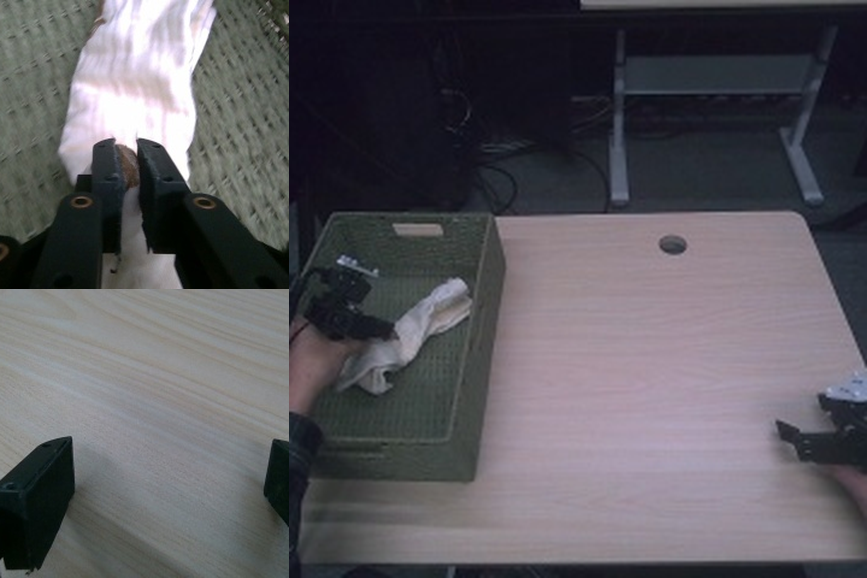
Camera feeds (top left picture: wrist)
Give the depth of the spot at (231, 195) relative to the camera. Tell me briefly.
Estimated at 16.6 cm.

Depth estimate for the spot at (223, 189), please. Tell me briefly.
16.6 cm from the camera.

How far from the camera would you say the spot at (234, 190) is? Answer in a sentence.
Its depth is about 16.6 cm.

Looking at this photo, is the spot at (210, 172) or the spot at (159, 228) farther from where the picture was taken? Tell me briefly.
Probably the spot at (210, 172).

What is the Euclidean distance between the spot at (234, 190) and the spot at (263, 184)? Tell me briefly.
Approximately 1.8 cm.

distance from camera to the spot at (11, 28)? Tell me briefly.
Approximately 16.4 cm.

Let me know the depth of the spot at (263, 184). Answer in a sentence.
I'd say 17.0 cm.

